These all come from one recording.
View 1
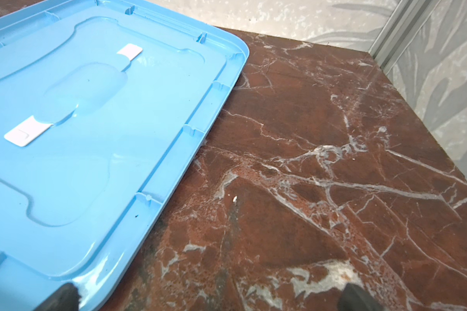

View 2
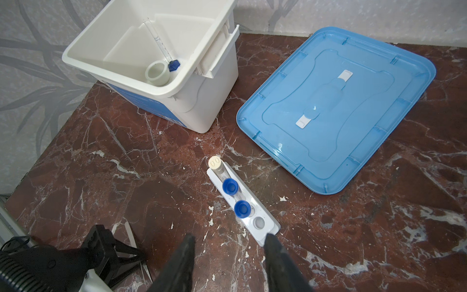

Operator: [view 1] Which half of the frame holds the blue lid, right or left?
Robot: Left.
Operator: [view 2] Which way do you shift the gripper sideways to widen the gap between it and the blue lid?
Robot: Left.
